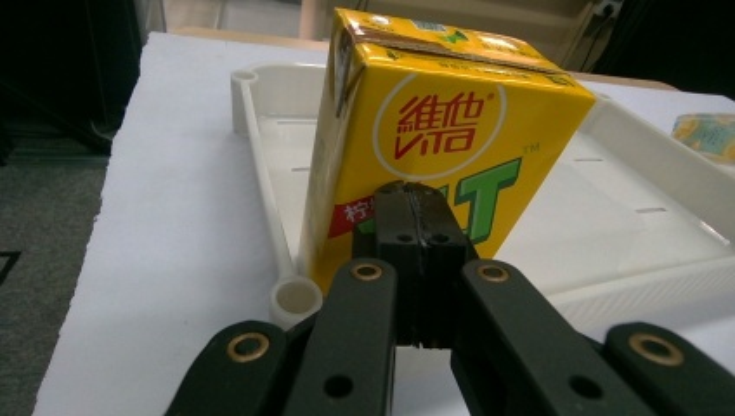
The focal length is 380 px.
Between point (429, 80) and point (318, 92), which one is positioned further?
point (318, 92)

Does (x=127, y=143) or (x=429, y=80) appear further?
(x=127, y=143)

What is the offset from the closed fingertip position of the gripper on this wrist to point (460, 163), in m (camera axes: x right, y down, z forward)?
(0.018, -0.016, 0.003)

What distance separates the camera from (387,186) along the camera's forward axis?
9.9 cm

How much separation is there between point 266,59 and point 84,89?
101.8 centimetres

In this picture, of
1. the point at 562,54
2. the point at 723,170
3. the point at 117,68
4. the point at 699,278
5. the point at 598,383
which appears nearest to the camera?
the point at 598,383

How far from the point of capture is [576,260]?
0.22m

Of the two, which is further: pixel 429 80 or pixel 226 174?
pixel 226 174

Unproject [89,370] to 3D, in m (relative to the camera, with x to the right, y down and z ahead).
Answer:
(-0.096, 0.056, 0.129)

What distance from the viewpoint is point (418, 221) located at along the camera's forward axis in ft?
0.28

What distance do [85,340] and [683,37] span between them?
1.54 m

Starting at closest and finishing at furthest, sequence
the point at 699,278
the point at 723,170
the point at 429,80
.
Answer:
the point at 429,80 → the point at 699,278 → the point at 723,170

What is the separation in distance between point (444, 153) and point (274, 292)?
0.07 meters

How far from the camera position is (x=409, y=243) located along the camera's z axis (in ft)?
0.25

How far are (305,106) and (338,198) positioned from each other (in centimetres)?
18.8

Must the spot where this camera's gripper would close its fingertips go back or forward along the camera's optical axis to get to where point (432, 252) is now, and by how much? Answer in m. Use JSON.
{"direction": "back", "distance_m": 0.035}

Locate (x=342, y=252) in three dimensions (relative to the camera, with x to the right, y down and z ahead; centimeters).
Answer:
(-0.8, 1.3, 11.3)

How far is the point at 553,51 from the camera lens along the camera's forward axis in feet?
5.62

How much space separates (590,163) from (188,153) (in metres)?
0.30

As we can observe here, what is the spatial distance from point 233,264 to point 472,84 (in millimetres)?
130

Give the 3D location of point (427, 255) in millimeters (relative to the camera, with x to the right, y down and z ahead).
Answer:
(12, 10, 77)

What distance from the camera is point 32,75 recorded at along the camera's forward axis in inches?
38.69

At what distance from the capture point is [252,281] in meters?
0.17

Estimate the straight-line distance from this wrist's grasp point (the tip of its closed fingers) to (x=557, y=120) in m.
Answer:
0.06

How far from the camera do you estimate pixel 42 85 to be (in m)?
1.01

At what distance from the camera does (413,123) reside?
10.2 cm

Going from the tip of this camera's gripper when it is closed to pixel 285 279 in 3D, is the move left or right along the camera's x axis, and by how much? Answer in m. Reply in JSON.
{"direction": "left", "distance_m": 0.035}
